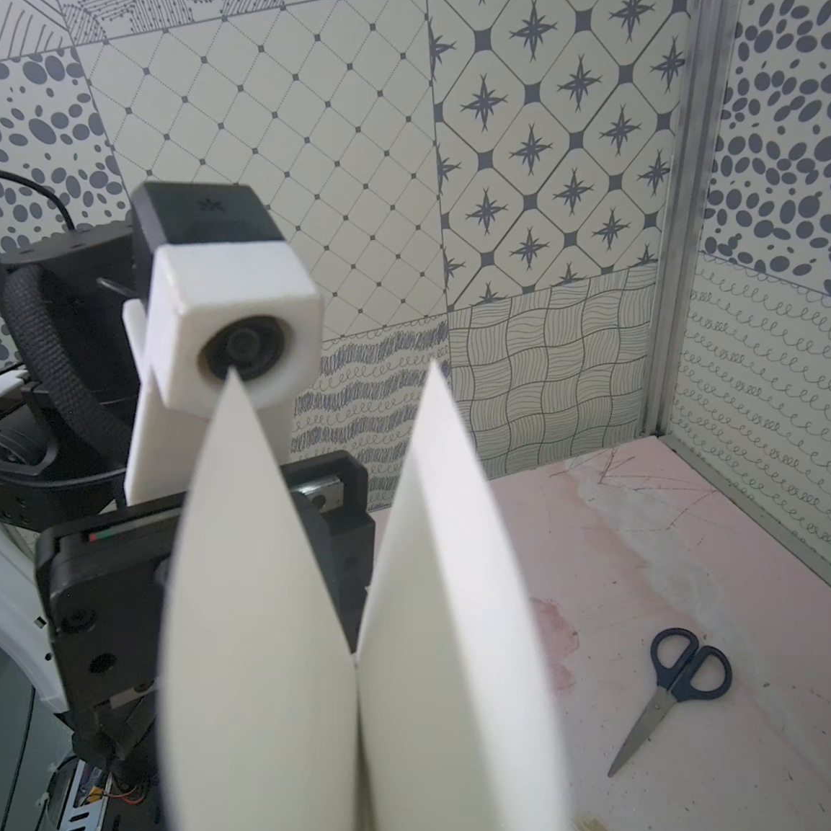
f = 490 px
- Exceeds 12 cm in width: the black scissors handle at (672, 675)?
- no
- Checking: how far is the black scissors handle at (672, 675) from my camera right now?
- 18.9 in from the camera.
